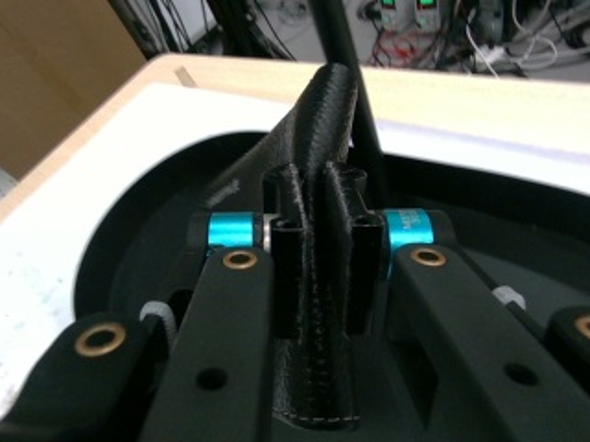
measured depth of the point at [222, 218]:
9.1 cm
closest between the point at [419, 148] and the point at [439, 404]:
the point at [439, 404]
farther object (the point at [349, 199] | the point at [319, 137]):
the point at [319, 137]
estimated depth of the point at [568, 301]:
15.6 cm
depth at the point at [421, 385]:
7.2 cm
